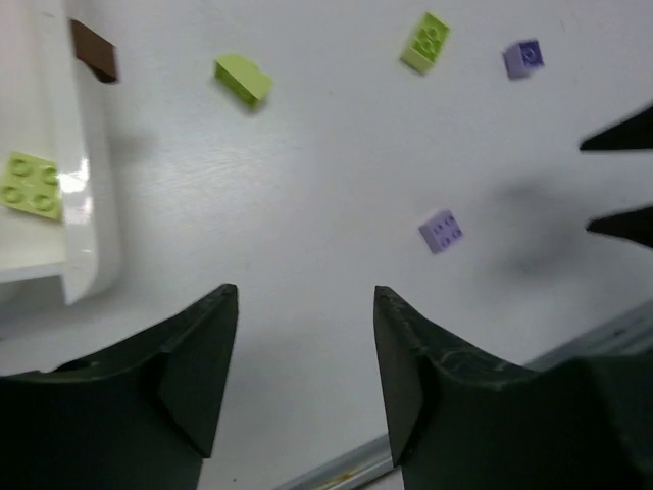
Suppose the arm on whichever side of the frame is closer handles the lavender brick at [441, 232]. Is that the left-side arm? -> No.
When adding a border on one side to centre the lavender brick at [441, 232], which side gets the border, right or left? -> Right.
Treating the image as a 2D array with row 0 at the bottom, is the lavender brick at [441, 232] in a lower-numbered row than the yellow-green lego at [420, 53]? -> Yes.
